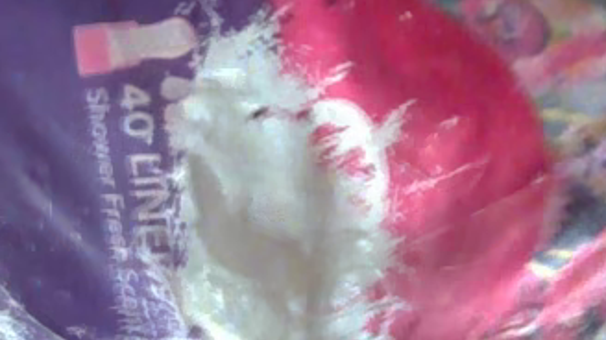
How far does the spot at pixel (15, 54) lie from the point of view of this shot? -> Seen from the camera, the spot at pixel (15, 54) lies at a depth of 86 mm.
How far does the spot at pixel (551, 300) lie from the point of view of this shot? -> Seen from the camera, the spot at pixel (551, 300) lies at a depth of 88 mm.
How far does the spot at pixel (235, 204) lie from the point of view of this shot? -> Seen from the camera, the spot at pixel (235, 204) lies at a depth of 87 mm.
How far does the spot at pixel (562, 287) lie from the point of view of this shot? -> Seen from the camera, the spot at pixel (562, 287) lies at a depth of 87 mm.
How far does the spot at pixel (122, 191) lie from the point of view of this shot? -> Seen from the camera, the spot at pixel (122, 191) lies at a depth of 88 mm.
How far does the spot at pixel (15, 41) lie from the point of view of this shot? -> Seen from the camera, the spot at pixel (15, 41) lies at a depth of 86 mm.
